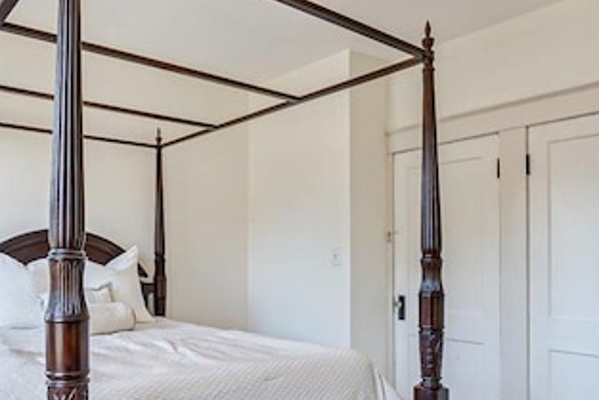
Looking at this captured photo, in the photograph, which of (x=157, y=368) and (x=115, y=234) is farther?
(x=115, y=234)

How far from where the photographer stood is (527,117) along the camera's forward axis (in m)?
3.57

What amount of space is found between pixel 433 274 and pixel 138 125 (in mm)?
2551

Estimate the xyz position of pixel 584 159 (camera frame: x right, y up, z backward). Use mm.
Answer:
(1530, 201, -3359)

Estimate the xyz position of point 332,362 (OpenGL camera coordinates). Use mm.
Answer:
(112, -605, -2078)

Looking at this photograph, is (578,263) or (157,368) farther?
(578,263)

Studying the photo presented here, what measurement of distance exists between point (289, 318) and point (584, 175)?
211cm

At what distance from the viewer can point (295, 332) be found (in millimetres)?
4180

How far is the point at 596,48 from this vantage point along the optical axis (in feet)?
10.9

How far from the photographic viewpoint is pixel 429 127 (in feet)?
7.61

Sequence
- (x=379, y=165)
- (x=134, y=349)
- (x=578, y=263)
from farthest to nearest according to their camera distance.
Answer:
1. (x=379, y=165)
2. (x=578, y=263)
3. (x=134, y=349)

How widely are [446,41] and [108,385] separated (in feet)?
10.6

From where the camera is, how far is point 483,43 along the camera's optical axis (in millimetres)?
3793

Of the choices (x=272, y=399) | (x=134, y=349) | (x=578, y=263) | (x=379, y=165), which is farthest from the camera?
(x=379, y=165)

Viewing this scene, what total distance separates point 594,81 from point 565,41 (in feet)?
0.97

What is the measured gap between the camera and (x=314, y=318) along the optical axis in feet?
13.3

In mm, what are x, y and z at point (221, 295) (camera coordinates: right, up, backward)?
(-634, -764, -4385)

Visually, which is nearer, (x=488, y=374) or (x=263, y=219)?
(x=488, y=374)

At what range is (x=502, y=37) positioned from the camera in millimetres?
3702

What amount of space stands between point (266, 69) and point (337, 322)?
6.42ft

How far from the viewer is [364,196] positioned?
4.00m

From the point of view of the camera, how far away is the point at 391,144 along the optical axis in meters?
4.18

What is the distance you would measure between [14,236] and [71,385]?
2460mm
